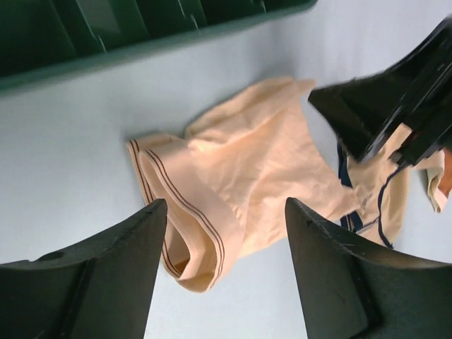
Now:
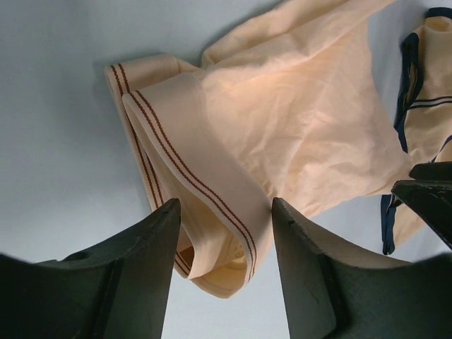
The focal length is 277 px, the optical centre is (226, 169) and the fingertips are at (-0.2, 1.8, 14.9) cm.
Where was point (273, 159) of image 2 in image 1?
[239, 193]
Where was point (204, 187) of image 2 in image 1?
[196, 210]
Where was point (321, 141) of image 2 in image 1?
[275, 181]
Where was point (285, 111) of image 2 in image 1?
[245, 162]
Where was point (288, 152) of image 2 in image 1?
[249, 188]
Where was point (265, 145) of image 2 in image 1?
[233, 184]
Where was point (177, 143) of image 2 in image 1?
[175, 182]
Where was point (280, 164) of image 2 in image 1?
[243, 195]
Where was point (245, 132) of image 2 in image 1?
[219, 176]
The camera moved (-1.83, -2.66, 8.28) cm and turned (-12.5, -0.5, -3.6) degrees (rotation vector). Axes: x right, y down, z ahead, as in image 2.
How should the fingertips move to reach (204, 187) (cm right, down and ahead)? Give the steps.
Match in image 1: (196, 210)
Lens distortion: small
Without the rotation = (196, 210) rotated by (12.5, 0.5, 3.6) degrees = (198, 147)
Shift in y = 147 − 187 = -40 px
Pixels from centre = 147 − 169 = -22 px
Depth = (focal length × move down − pixels from centre × move ahead) / shift = (277 × (-2.66) − (-22) × 8.28) / (-40) = (-736.82 − (-182.16)) / (-40) = -554.66 / (-40) = 13.9 cm
Right of the camera = (x − centre x) × depth / focal length = (204 − 226) × 13.9 / 277 = -1.1 cm
Down from the camera = (y − centre y) × depth / focal length = (187 − 169) × 13.9 / 277 = 0.9 cm
Offset = (right, down, depth) − fingertips = (-1.1, 0.9, 13.9) − (-0.2, 1.8, 14.9) = (-0.9, -0.9, -1.0) cm
Between the fingers? maybe
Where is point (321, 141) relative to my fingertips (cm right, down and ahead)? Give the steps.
Match in image 1: (275, 181)
Lens distortion: small
Without the rotation = (275, 181) rotated by (12.5, 0.5, 3.6) degrees = (279, 123)
Shift in x = 279 − 321 = -42 px
Pixels from centre = 279 − 226 = 53 px
Depth = (focal length × move right − pixels from centre × move ahead) / shift = (277 × (-1.83) − 53 × 8.28) / (-42) = (-506.91 − 438.84) / (-42) = -945.75 / (-42) = 22.5 cm
Right of the camera = (x − centre x) × depth / focal length = (321 − 226) × 22.5 / 277 = 7.7 cm
Down from the camera = (y − centre y) × depth / focal length = (141 − 169) × 22.5 / 277 = -2.3 cm
Offset = (right, down, depth) − fingertips = (7.7, -2.3, 22.5) − (-0.2, 1.8, 14.9) = (7.9, -4.1, 7.6) cm
Between the fingers? no
